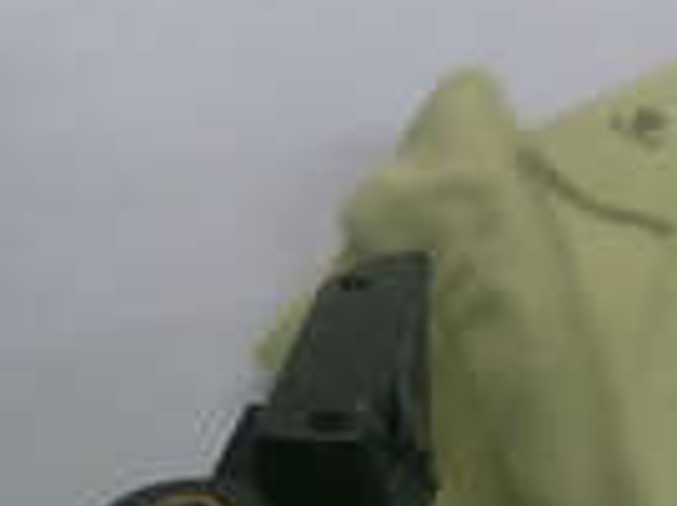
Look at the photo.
| the surface at (x=167, y=57) depth (inches) | 7.3 |
| the surface at (x=142, y=263) depth (inches) | 6.3 |
| the surface at (x=639, y=348) depth (inches) | 5.7 |
